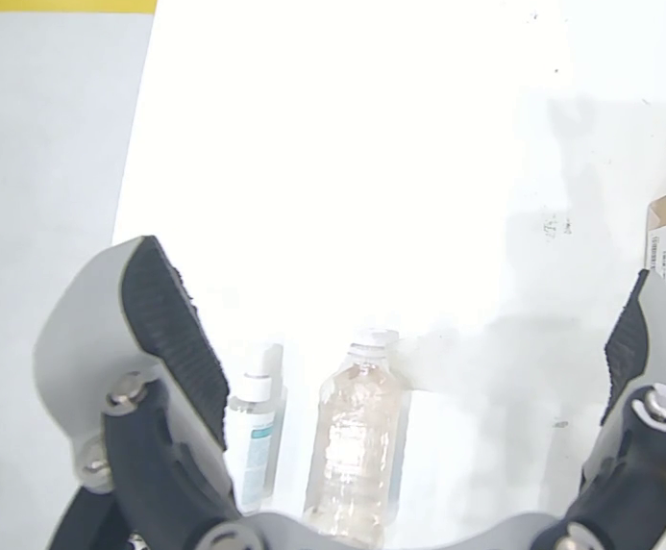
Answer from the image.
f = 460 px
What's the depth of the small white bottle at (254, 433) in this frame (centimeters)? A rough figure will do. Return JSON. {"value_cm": 40}
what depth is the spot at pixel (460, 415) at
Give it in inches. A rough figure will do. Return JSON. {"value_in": 15}
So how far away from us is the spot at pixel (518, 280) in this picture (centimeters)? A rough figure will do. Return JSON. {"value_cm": 38}
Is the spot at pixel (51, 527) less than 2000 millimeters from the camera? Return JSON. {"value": true}
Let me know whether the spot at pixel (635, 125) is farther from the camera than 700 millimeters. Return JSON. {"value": false}
